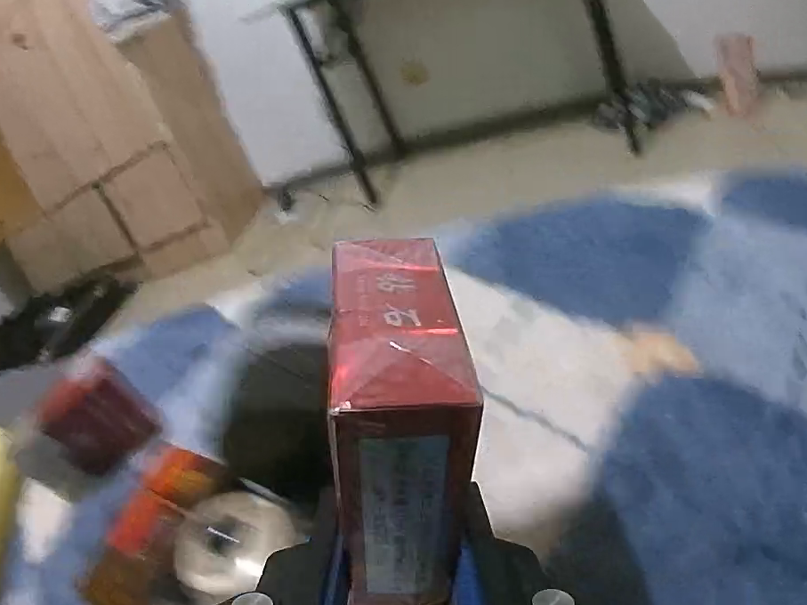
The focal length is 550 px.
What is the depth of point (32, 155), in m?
1.756
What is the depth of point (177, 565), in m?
0.207
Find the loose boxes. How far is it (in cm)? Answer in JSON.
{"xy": [151, 519], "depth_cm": 23.9}
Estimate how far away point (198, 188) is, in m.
1.858
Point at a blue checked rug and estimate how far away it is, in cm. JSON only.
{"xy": [792, 465], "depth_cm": 15.4}
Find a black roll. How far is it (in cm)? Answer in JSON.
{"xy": [276, 412], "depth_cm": 19.8}
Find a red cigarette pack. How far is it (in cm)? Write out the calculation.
Pixel: (400, 430)
Endpoints: (331, 446), (476, 446)
Size in pixels = 476 - 331 = 145 px
Actual size ≈ 2.3 cm
Depth = focal length × actual size / size in pixels = 550 × 2.3 / 145 = 8.7 cm
